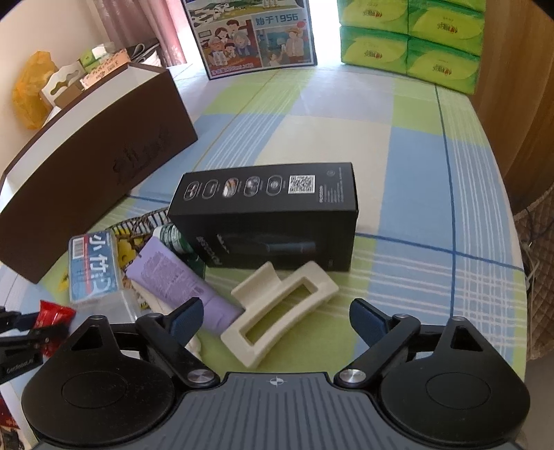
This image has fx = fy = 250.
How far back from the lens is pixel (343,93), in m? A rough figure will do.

approx. 0.35 m

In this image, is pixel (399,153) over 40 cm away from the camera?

no

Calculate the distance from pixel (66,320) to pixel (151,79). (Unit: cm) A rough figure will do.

approx. 29 cm

